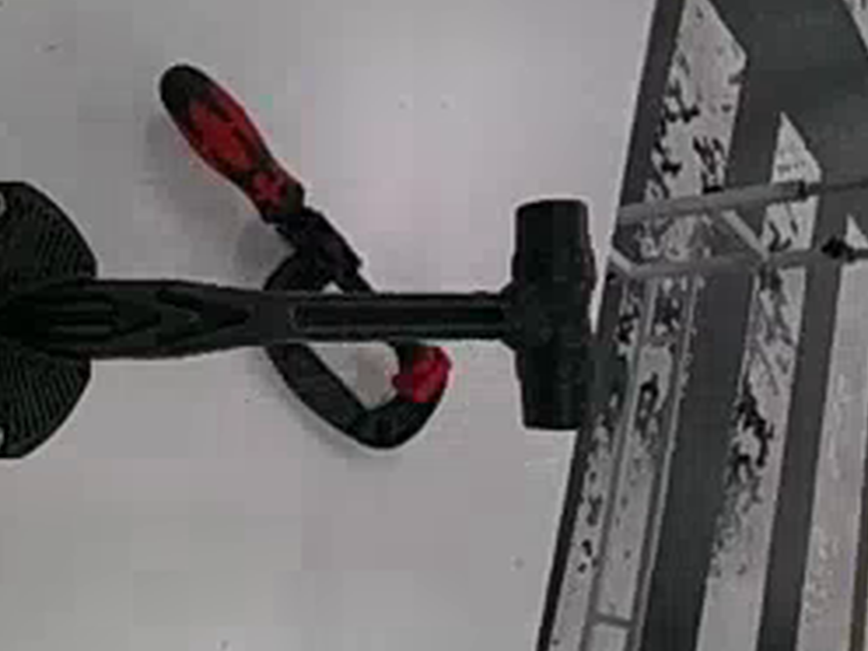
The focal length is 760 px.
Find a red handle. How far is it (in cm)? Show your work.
Location: (218, 131)
Opposite edges: (165, 76), (299, 209)
Size in the image = √((299 - 165)² + (209 - 76)²) = 189 px
Physical size ≈ 7.5 cm
Distance from the camera = focal length × physical size / size in the image = 760 × 7.5 / 189 = 30.2 cm
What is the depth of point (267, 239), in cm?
35.4
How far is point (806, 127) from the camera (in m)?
2.82
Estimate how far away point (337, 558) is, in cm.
37.3
